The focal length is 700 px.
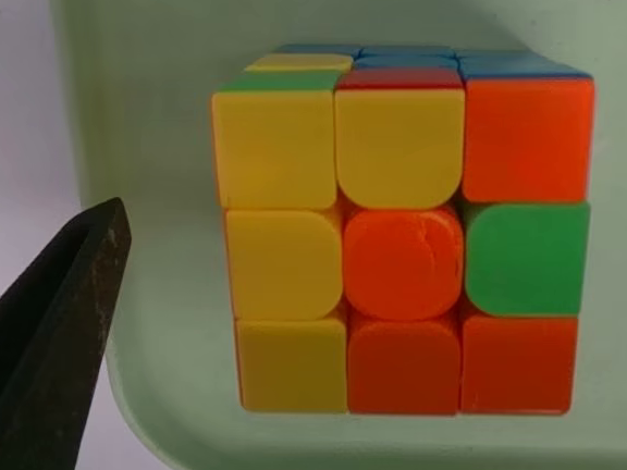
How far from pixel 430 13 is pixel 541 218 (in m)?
0.064

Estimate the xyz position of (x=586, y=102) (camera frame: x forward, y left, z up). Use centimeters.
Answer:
(9.9, -3.9, 1.9)

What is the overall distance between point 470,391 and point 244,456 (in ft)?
0.303

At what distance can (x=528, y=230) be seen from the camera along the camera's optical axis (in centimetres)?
10.5

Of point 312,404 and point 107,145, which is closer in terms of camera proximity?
point 312,404

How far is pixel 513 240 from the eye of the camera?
10.6 cm

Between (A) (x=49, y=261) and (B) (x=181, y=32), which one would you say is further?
(B) (x=181, y=32)

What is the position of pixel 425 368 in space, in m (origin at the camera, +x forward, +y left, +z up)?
(0.115, -0.018, -0.022)

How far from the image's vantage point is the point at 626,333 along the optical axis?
16.8 cm

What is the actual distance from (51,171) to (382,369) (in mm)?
101

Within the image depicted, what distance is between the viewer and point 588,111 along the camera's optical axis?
9.9 centimetres

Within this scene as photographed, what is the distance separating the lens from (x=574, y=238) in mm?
105

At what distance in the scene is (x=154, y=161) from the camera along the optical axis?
16.6 centimetres

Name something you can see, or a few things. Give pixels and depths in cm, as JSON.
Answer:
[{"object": "multicoloured puzzle cube", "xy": [405, 242], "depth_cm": 10.8}]

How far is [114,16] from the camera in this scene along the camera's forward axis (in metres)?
0.156

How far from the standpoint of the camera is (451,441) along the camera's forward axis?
0.183 metres

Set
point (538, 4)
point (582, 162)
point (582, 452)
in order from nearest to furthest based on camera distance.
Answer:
point (582, 162)
point (538, 4)
point (582, 452)

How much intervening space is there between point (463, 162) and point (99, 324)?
0.060m
